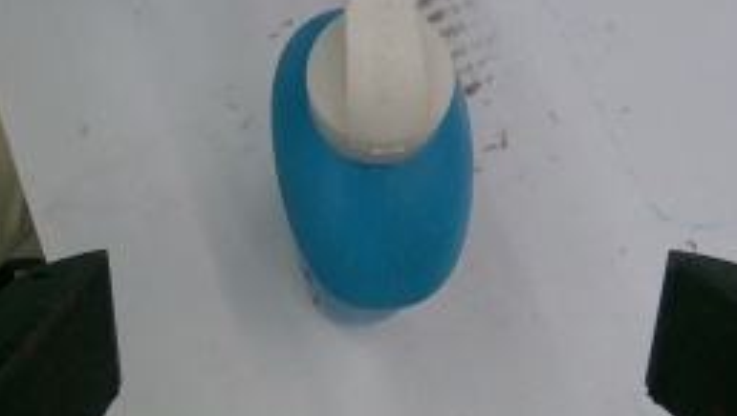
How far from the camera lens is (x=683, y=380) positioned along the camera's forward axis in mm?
94

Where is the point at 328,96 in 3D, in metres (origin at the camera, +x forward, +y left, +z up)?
(0.134, 0.009, 0.024)

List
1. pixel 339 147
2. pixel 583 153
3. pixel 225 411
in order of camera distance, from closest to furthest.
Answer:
pixel 339 147, pixel 225 411, pixel 583 153

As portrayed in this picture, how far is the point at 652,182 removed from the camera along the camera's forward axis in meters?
0.34

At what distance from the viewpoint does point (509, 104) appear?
346 mm

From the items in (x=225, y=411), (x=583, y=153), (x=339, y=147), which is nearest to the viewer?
(x=339, y=147)

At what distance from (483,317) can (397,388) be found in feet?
0.19

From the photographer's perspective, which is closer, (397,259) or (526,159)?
(397,259)

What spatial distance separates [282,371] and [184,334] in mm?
52

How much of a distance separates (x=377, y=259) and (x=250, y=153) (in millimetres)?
187

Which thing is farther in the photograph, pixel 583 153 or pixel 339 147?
pixel 583 153

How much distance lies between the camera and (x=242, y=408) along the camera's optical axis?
0.978ft

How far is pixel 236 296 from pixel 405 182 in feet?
0.61

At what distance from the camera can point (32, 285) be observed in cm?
8.1

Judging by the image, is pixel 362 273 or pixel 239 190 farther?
pixel 239 190

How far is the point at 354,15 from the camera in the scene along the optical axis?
126 millimetres

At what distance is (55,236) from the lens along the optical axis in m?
0.31

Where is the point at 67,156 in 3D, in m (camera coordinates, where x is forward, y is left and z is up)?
(0.319, 0.159, 0.027)

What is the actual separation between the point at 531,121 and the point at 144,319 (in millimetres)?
228

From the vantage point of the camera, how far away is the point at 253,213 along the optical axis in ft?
1.05

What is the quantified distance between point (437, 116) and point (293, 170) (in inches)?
1.65

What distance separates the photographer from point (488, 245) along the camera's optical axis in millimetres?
328

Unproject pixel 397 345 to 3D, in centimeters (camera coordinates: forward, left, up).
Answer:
(31.2, -1.4, -6.9)
